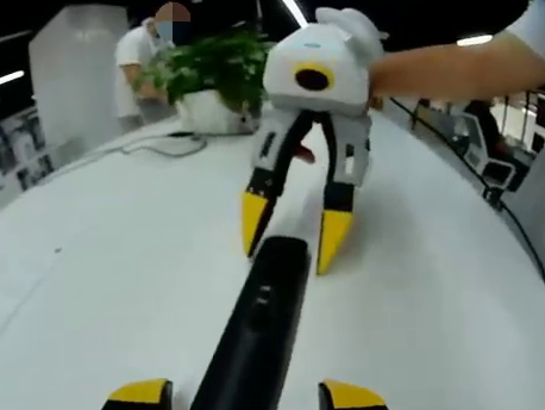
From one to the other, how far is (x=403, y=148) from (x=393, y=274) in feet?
1.581

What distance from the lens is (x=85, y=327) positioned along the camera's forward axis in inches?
5.50

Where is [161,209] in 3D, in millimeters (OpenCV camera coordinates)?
(-141, 2, 301)

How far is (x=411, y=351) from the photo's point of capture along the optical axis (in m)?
0.126

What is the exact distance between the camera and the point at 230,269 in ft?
0.655

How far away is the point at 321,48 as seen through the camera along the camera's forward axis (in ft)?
0.459

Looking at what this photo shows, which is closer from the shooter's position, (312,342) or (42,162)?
(312,342)

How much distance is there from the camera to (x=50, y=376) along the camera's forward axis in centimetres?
9.5

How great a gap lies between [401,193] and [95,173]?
0.630m

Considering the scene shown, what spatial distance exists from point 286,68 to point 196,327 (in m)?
0.184

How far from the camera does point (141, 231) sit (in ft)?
0.841

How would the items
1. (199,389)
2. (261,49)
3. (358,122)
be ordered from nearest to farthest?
1. (199,389)
2. (358,122)
3. (261,49)

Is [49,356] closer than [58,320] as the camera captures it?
Yes

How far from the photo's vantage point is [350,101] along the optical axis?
0.542 feet

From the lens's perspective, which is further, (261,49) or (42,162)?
(42,162)

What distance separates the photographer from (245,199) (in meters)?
0.195

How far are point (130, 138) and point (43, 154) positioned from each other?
2.266 m

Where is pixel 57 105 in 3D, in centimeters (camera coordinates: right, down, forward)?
(-246.6, -138.6, 203.9)

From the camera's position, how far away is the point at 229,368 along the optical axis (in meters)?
0.109

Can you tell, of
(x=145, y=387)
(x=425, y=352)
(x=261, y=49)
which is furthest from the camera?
(x=261, y=49)

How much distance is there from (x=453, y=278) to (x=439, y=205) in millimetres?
154

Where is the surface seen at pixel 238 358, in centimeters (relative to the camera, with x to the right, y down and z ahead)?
(-1.7, 8.0, 11.5)

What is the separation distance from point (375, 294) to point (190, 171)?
351mm
